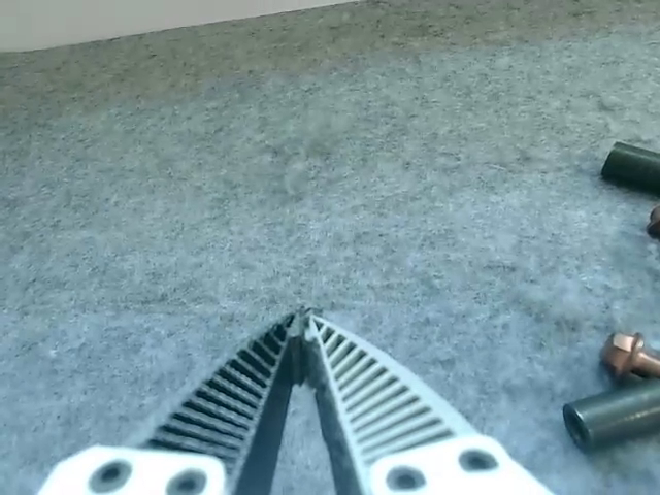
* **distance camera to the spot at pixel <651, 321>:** 19.4 cm
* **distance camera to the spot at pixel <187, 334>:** 23.2 cm
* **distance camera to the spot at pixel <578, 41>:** 31.5 cm
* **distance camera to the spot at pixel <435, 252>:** 23.3 cm
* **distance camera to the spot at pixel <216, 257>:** 25.8 cm
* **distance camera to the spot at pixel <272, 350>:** 11.4 cm
